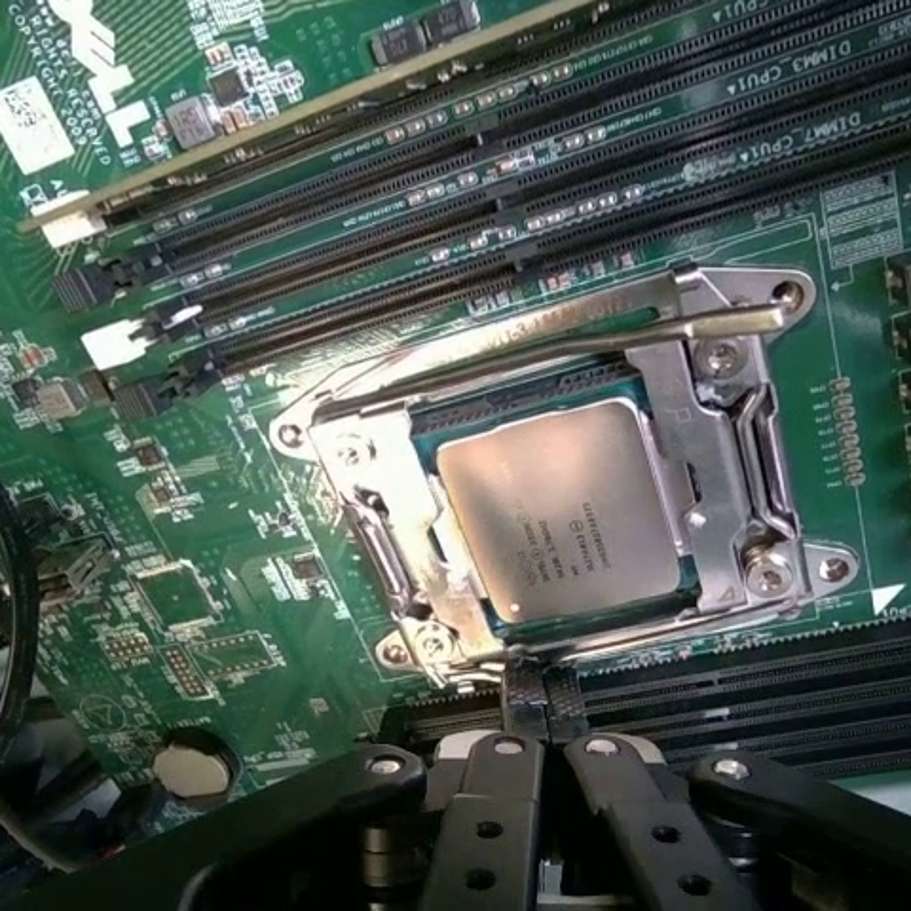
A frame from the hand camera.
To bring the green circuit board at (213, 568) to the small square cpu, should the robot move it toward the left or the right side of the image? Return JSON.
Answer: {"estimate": "right"}
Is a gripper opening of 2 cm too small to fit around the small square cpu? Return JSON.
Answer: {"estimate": true}
